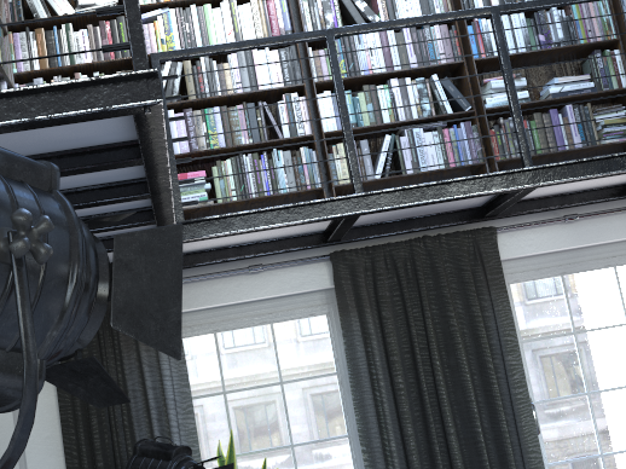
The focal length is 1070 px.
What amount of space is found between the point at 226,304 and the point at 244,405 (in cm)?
57

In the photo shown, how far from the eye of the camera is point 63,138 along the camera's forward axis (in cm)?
317

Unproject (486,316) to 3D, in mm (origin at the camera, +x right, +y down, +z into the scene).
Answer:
(944, 443, 5909)

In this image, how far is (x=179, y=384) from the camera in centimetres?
562

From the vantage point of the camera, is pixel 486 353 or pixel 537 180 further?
pixel 486 353

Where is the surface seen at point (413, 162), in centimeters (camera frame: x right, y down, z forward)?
(54, -39, 581)

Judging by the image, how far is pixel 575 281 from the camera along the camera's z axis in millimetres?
6214

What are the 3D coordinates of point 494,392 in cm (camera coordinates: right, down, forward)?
(96, 84, 576)

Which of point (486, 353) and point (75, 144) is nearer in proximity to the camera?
point (75, 144)

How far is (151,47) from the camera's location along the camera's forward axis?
5.77 metres

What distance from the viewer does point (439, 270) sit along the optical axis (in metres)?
5.87

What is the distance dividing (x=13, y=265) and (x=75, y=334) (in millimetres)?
195

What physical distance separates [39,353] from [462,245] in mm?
4632

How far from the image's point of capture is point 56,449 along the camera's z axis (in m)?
5.61

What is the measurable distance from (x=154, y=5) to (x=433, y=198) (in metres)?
1.93

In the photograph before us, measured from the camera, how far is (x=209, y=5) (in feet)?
19.1

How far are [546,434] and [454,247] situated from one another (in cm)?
117

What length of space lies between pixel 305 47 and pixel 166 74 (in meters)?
0.78

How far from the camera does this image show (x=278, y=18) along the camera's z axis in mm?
5866

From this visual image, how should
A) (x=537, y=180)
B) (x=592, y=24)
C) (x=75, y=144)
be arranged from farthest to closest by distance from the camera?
(x=592, y=24)
(x=537, y=180)
(x=75, y=144)

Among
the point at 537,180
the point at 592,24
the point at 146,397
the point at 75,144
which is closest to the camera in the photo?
the point at 75,144

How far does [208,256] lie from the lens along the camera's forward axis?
5.81 metres

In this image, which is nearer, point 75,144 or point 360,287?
point 75,144
